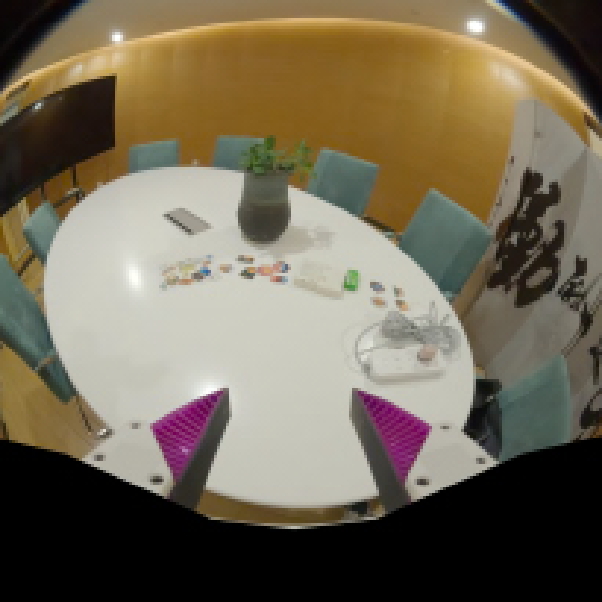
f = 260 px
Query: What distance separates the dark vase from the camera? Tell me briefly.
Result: About 83 cm.
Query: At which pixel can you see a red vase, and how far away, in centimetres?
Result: I don't see any red vase in this image.
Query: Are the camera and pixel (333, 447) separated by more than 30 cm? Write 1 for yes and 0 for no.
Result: 1
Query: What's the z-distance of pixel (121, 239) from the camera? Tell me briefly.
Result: Around 89 cm.
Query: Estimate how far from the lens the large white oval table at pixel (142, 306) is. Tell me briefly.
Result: Estimated at 65 cm.
